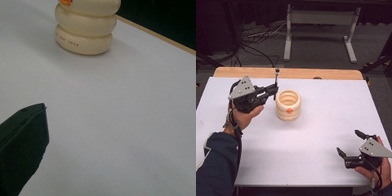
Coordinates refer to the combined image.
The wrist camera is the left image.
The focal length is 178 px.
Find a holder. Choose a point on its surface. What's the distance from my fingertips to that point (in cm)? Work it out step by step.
Where the fingertips would meet: pixel (128, 108), depth ~ 11.2 cm
Holder: pixel (85, 28), depth ~ 27.2 cm
Forward = object depth - fingertip depth = 27.2 - 11.2 = 16.0 cm
Right of the fingertips ~ -5.4 cm
Down from the fingertips ~ -11.4 cm
Total distance = sqrt(forward**2 + right**2 + down**2) = sqrt(16.0**2 + (-5.4)**2 + (-11.4)**2) = 20.4 cm
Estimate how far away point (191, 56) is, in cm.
41.0
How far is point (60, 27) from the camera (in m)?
0.292
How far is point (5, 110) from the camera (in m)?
0.182
